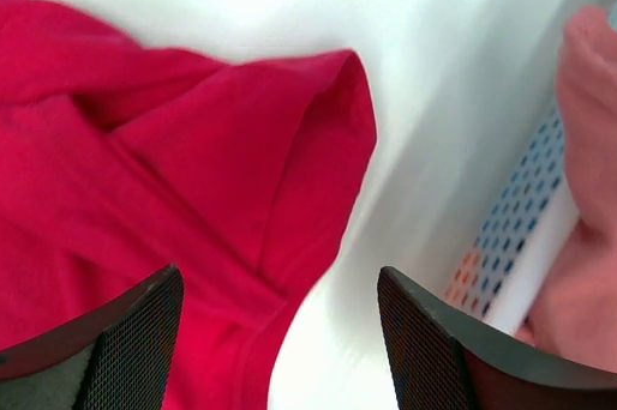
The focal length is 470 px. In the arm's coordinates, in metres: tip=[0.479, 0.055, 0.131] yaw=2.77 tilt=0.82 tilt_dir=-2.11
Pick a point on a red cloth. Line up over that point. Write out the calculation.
Red cloth: at (77, 160)
Spot straight below the gripper: (246, 238)
Error right in the image ≈ -0.080 m
Error up in the image ≈ 0.041 m
Image right, in the arm's axes = (cos(yaw), sin(yaw)) = (cos(2.77), sin(2.77)) = (-0.932, 0.363)
Image up, in the arm's axes = (-sin(yaw), cos(yaw)) = (-0.363, -0.932)
Move = error right × image right + error up × image up = -0.080 × (-0.932, 0.363) + 0.041 × (-0.363, -0.932) = (0.060, -0.067) m
Target = tip + move = (0.479, 0.055) + (0.060, -0.067) = (0.539, -0.012) m
Length of the move = √(0.060² + (-0.067)²) = 0.090 m
Lined up before moving (within 0.02 m)? 0.090 ≥ 0.02, so no
